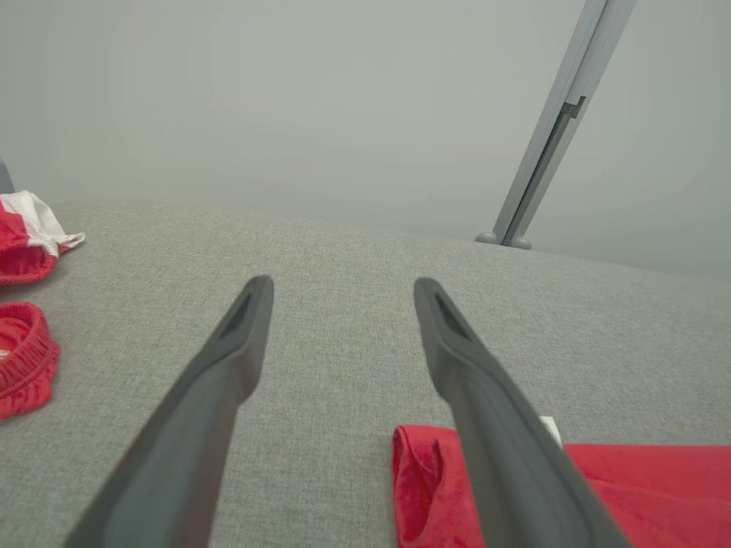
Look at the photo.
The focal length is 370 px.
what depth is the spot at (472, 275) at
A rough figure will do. It's 35 cm away.
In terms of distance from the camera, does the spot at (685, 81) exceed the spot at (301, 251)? Yep.
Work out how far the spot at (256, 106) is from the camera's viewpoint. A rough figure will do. The depth is 59 cm.
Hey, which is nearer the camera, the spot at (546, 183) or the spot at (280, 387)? The spot at (280, 387) is closer to the camera.
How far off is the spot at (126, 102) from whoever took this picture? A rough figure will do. 59 cm from the camera.
